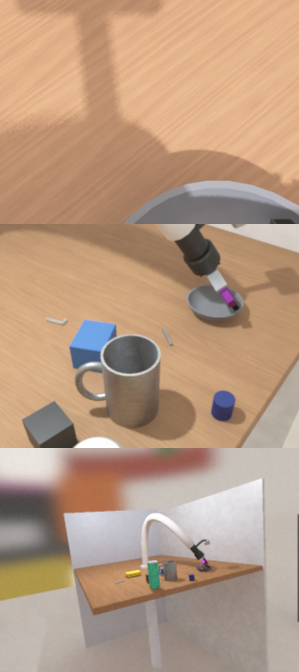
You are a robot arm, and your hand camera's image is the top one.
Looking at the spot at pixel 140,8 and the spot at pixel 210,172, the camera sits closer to the spot at pixel 210,172.
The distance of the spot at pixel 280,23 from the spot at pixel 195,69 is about 55 millimeters.
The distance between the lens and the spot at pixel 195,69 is 183 millimeters.
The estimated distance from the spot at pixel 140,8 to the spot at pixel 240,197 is 119 millimeters.
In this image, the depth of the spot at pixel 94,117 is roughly 171 millimeters.
